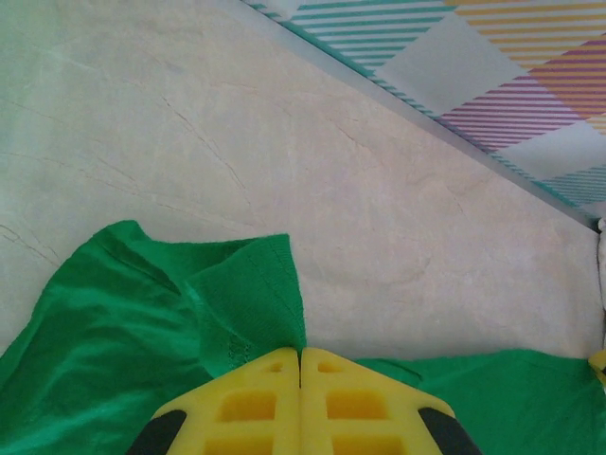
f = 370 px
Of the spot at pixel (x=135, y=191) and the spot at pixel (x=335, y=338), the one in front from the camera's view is the spot at pixel (x=135, y=191).
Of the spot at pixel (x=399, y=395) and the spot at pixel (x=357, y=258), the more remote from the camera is the spot at pixel (x=357, y=258).
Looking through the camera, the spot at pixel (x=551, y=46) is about 26.9 cm away.
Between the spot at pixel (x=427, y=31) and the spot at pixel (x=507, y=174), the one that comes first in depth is the spot at pixel (x=427, y=31).
